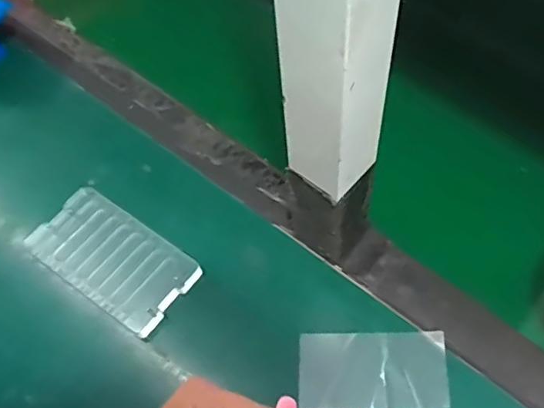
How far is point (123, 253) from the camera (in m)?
0.40
